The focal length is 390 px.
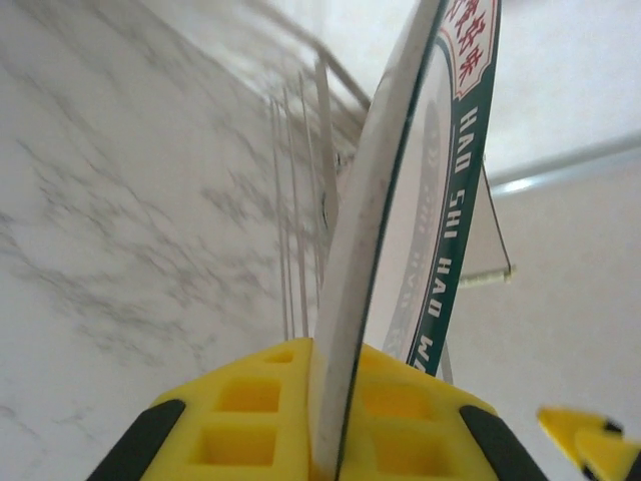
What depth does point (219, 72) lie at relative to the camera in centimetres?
45.1

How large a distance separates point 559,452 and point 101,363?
0.758 meters

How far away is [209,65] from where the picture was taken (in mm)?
439

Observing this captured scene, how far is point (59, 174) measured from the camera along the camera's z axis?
0.887ft

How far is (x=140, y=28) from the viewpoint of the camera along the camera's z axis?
363 millimetres

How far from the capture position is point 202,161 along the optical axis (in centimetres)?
39.5

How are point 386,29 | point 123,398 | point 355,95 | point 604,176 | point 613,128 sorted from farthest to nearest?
1. point 604,176
2. point 613,128
3. point 355,95
4. point 386,29
5. point 123,398

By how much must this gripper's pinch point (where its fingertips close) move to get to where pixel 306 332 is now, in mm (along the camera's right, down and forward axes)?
(-16, 85, 386)

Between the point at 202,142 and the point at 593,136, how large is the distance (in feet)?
2.243

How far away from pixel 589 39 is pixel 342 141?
339 mm

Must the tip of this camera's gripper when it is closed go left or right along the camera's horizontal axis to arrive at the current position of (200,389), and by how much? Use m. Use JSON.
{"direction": "left", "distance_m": 0.022}

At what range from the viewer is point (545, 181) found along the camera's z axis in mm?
780

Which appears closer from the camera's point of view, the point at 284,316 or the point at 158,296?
the point at 158,296

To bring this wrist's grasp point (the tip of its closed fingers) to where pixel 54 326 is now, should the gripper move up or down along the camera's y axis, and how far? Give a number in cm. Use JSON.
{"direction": "down", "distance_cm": 2.6}

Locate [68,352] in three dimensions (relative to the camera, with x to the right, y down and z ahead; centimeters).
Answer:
(-16.1, 7.3, 24.9)

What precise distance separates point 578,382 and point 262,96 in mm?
714

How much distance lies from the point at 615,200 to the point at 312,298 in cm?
61.2

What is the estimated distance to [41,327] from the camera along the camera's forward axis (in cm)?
24.0

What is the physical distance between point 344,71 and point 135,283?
34.8 cm

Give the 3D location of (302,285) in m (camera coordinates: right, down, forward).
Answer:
(-0.020, 0.058, 0.492)

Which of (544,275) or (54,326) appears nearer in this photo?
(54,326)

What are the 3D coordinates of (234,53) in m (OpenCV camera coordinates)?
(-0.095, -0.209, 0.440)

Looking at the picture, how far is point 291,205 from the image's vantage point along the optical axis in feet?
1.707

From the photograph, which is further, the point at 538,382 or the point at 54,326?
the point at 538,382

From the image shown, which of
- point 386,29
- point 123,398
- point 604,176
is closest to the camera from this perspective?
point 123,398

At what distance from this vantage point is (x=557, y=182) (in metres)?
0.777

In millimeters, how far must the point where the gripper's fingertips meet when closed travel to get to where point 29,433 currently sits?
226
